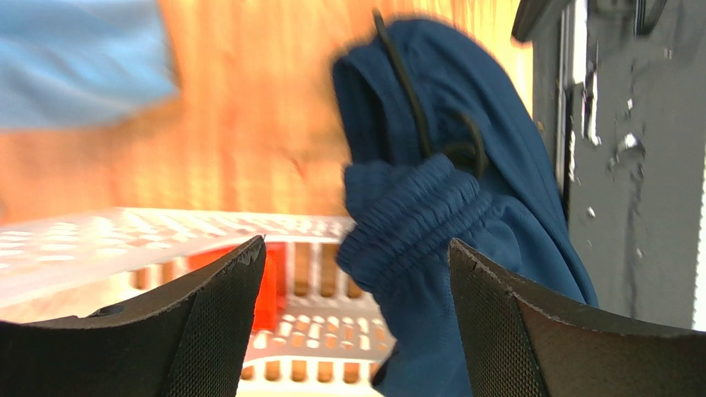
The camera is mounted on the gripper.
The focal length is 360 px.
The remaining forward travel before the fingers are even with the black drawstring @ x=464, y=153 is 11 centimeters.
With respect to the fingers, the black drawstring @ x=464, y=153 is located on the right.
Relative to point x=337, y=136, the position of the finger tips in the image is lower.
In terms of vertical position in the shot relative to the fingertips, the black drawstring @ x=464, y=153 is further up.
